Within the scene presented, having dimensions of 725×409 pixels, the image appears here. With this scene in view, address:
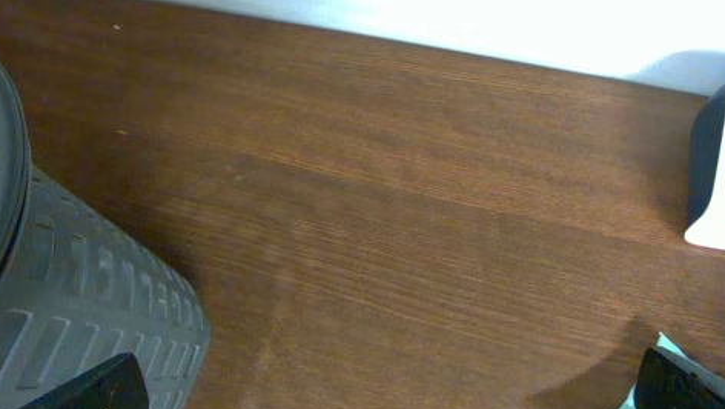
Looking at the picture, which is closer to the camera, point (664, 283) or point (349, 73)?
point (664, 283)

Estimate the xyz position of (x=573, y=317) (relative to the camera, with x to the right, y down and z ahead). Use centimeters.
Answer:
(16.6, 8.9, 38.1)

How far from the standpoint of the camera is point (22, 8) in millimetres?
563

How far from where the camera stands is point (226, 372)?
401mm

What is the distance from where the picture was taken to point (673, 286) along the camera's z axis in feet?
1.24

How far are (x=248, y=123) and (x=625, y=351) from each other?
0.38 meters

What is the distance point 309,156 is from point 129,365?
372 millimetres

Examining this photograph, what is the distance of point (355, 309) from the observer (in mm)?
405

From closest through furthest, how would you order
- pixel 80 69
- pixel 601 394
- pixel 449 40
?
pixel 601 394, pixel 449 40, pixel 80 69

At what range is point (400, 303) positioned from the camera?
0.40m

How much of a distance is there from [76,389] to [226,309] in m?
0.35

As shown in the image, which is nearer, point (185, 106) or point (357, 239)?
point (357, 239)

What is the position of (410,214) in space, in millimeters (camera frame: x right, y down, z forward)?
(42, 9, 427)

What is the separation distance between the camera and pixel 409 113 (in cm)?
46.0

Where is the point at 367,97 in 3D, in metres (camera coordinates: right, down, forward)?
(0.006, -0.100, 0.471)

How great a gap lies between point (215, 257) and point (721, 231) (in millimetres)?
406

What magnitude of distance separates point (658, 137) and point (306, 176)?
31.3 centimetres

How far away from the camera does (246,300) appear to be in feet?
1.38

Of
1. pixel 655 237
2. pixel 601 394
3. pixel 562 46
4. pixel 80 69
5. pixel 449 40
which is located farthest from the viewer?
pixel 80 69

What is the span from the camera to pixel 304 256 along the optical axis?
426 mm

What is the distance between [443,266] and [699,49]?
27.4 cm

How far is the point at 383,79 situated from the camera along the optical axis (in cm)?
47.6

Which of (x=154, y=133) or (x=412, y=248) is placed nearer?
(x=412, y=248)
